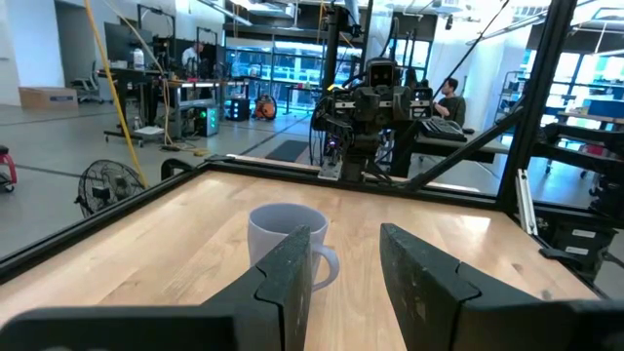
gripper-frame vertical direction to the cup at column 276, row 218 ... Down
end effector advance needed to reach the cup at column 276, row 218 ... 0.250 m
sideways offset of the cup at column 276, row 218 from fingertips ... Left by 0.058 m
